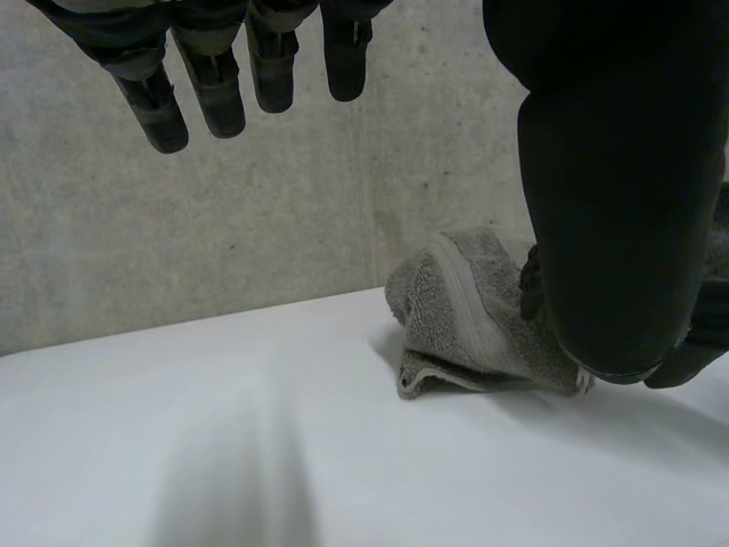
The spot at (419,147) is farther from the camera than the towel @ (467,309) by 330 mm.
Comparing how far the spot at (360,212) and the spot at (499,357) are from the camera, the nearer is the spot at (499,357).
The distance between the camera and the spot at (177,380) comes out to 469 mm.
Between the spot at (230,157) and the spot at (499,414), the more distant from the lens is the spot at (230,157).
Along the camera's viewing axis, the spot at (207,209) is 635 mm out.
